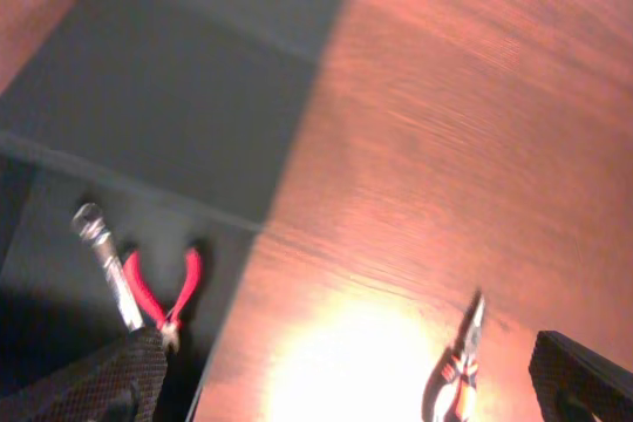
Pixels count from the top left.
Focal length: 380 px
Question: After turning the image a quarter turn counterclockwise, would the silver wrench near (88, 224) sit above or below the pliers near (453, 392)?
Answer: below

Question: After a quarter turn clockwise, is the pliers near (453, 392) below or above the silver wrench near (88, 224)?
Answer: below

